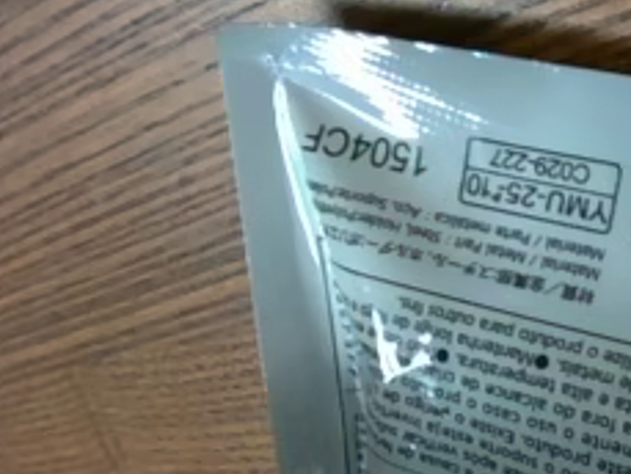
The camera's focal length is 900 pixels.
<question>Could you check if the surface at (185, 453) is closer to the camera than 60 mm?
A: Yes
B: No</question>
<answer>B</answer>
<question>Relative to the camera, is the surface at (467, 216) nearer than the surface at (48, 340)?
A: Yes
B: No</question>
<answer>A</answer>
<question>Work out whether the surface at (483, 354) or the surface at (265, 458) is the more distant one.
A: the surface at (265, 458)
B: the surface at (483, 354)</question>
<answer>A</answer>
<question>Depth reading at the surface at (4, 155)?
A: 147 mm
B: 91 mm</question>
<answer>A</answer>
